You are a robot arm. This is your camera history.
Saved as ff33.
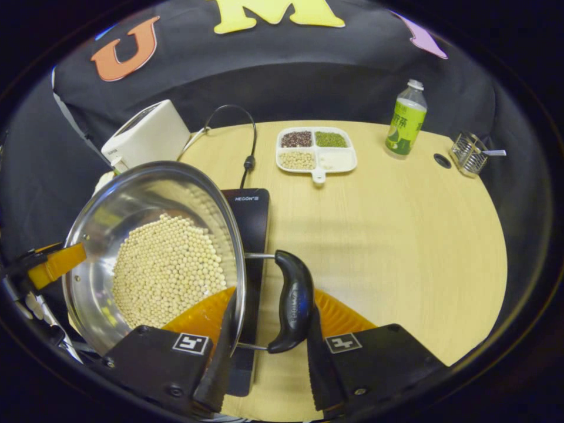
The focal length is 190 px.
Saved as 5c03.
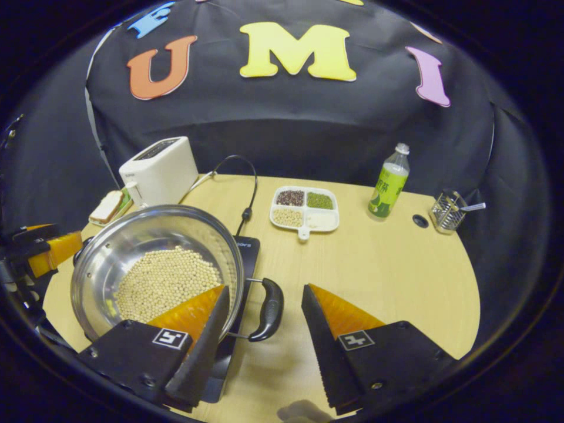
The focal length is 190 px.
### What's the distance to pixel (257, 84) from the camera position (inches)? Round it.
18 in

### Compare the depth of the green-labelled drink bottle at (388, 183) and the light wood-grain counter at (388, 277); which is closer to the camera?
The light wood-grain counter

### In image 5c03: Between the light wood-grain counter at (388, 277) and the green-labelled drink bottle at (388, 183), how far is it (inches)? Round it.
9 in

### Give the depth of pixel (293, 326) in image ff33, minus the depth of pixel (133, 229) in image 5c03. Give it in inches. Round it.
-5 in

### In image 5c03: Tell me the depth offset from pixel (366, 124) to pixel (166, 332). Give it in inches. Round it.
-18 in

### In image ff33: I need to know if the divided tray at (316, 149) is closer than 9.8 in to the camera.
No

